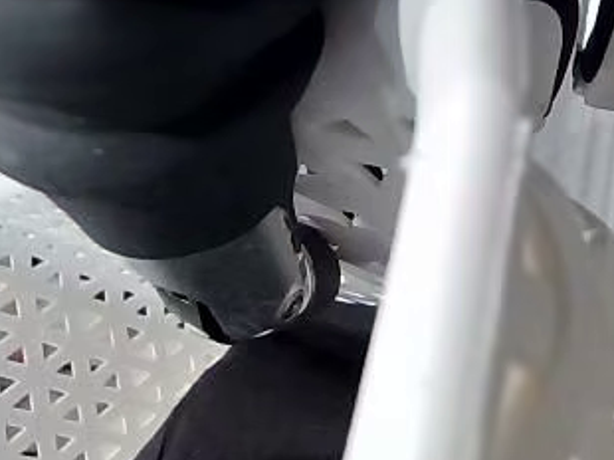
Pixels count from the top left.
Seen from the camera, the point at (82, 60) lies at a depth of 2.0 inches.
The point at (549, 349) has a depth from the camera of 2.2 inches.
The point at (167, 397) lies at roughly 9.8 inches from the camera.
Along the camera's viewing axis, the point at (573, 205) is 2.7 inches out.
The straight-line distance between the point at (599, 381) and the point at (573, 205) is 0.8 inches.
